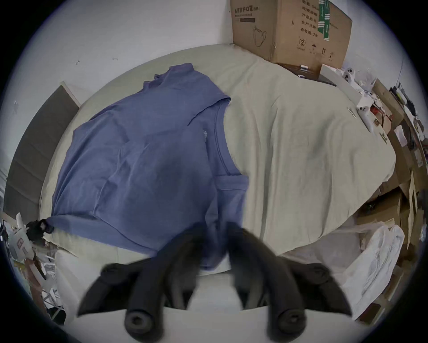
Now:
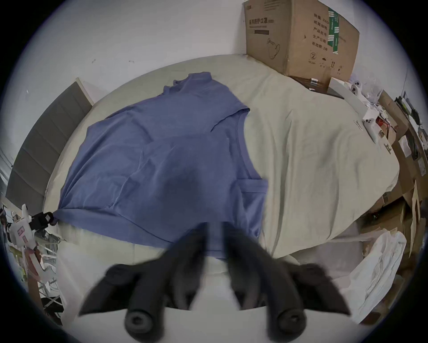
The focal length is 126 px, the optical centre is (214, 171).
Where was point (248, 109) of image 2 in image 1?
[229, 98]
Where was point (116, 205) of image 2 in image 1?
[96, 210]
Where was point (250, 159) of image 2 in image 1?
[230, 153]
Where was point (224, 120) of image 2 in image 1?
[203, 111]
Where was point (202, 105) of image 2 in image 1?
[181, 98]
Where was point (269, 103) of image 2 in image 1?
[253, 91]
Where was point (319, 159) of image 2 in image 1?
[309, 149]
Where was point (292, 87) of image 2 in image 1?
[279, 74]
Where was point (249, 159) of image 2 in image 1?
[228, 153]
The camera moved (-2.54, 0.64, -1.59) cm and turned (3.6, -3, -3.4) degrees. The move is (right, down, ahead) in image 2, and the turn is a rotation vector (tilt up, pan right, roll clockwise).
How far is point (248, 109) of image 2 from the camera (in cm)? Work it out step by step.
In image 1: (229, 98)
Lens distortion: too large to triangulate
Depth by eye ~ 27.2 cm
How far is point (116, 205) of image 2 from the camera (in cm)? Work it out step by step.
In image 1: (96, 210)
Lens distortion: too large to triangulate
Depth by eye ~ 17.7 cm
